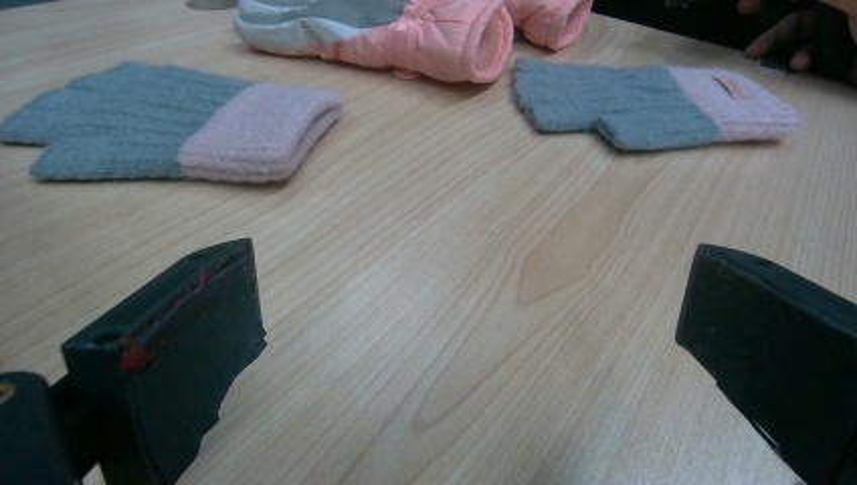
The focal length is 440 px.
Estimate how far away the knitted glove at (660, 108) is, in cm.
25.3
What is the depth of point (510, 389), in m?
0.14
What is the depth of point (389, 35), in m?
0.27
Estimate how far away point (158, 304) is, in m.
0.06
